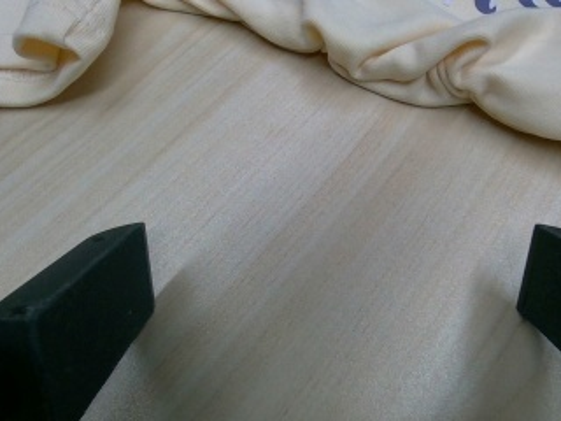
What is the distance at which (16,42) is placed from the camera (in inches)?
4.71

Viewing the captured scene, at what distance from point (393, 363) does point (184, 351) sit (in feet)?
0.166

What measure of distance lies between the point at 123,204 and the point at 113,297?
0.048m

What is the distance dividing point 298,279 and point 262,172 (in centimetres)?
3.5

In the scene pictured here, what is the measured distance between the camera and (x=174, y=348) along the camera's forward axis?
94mm

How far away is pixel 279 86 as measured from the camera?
131 mm

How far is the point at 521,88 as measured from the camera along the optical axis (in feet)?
0.350

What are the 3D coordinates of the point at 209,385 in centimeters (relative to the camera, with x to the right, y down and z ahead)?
(-1.7, 4.1, 9.0)

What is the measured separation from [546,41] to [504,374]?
0.318ft

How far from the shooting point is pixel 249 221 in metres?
0.109

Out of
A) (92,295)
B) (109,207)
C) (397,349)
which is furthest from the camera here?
(109,207)

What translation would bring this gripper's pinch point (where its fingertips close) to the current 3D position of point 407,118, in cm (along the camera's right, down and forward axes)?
(2.6, -3.8, 0.9)

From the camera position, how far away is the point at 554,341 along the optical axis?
0.243 ft

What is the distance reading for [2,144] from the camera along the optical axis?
12.6cm

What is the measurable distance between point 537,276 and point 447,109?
0.215ft

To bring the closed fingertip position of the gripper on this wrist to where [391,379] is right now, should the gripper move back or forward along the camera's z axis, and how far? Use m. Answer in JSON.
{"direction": "back", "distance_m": 0.025}

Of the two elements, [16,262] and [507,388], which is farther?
[16,262]

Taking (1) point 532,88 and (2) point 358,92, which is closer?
(1) point 532,88

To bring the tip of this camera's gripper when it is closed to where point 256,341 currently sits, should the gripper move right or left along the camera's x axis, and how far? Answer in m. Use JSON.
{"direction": "left", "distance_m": 0.022}

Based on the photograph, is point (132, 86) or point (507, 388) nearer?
point (507, 388)

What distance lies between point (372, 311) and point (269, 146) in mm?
58

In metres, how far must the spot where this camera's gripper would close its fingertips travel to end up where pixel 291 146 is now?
0.031

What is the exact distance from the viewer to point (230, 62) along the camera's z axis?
0.137m

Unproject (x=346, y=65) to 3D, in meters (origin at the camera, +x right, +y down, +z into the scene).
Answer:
(0.022, -0.048, 0.124)

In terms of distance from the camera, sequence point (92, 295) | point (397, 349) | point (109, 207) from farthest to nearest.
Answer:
point (109, 207), point (397, 349), point (92, 295)

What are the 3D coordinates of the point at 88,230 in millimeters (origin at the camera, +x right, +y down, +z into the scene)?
(-54, 6, 110)

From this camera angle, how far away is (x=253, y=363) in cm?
9.2
